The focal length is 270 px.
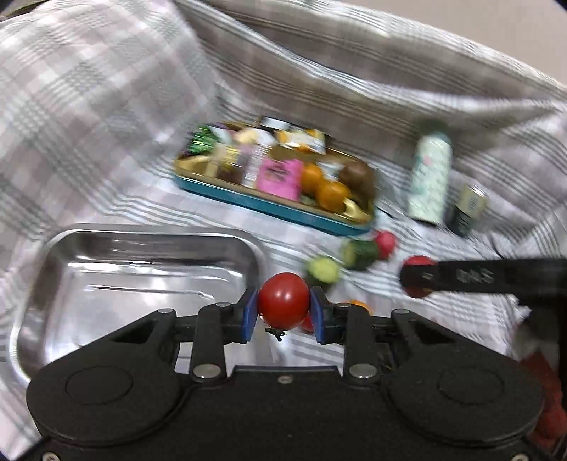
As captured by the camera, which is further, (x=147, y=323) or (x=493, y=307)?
(x=493, y=307)

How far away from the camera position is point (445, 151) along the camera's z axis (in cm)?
38.6

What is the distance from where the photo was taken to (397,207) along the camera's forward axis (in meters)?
0.40

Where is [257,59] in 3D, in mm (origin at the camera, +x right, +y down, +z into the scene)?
(-50, -300, 392)

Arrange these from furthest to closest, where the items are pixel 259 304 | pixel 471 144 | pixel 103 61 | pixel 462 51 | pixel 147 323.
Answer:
pixel 471 144 → pixel 462 51 → pixel 103 61 → pixel 259 304 → pixel 147 323

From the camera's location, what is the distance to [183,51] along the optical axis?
1.211 ft

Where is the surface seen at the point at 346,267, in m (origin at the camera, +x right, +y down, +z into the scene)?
(0.071, 0.044, 0.302)

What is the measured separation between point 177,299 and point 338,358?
0.534ft

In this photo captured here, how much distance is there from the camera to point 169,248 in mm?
253

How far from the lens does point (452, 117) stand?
0.36m

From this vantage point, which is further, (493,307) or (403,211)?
(403,211)

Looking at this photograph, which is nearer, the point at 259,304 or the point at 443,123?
the point at 259,304

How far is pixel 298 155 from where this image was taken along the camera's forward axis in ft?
1.33

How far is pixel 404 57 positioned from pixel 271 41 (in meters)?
0.24

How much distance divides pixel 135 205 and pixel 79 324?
0.588 ft

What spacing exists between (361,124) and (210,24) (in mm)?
351

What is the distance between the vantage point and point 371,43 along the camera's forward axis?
0.34 metres

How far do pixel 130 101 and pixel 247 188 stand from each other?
0.23m

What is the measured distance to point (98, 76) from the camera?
9.84 inches

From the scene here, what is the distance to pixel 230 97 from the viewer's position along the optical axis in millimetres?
463

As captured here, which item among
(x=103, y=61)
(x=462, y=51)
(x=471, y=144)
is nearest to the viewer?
(x=103, y=61)

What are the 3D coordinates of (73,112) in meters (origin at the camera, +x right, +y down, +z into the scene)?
(-0.273, -0.151, 0.230)

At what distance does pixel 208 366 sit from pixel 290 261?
225mm
